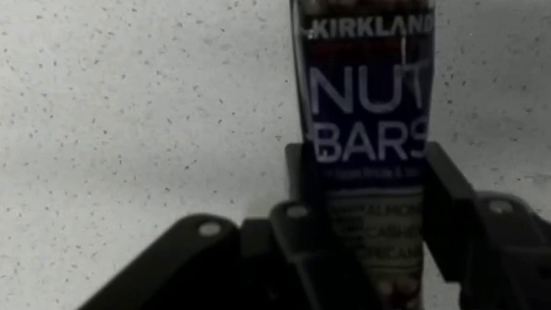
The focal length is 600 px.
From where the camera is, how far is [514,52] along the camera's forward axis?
11.94 inches

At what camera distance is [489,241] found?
114 mm

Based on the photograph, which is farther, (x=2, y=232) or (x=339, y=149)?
(x=2, y=232)

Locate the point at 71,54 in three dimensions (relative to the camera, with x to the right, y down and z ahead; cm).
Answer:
(-11.2, -5.5, 32.2)

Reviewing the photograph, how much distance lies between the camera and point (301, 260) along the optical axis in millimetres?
106

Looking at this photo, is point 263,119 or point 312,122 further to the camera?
point 263,119

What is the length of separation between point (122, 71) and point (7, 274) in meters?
0.173

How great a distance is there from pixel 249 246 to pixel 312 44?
0.049 metres

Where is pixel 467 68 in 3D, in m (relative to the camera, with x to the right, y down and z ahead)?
(0.098, -0.044, 0.309)

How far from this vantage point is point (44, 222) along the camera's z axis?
14.80 inches

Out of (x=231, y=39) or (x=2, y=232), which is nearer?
(x=231, y=39)

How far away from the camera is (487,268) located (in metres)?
0.114

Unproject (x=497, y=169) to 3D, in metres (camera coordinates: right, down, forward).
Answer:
(0.121, 0.007, 0.334)

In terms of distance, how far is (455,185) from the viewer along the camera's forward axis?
0.467 ft

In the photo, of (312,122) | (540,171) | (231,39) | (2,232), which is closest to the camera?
(312,122)

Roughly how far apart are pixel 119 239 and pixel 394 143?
267 millimetres

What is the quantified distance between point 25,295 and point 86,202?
0.092m

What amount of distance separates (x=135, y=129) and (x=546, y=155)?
0.226m

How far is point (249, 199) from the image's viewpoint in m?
0.356

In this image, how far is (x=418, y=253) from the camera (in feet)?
0.531

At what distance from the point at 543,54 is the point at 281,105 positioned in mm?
135

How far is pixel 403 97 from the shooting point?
0.144 m

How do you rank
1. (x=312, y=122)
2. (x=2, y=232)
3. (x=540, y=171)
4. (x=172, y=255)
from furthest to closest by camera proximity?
(x=2, y=232)
(x=540, y=171)
(x=312, y=122)
(x=172, y=255)
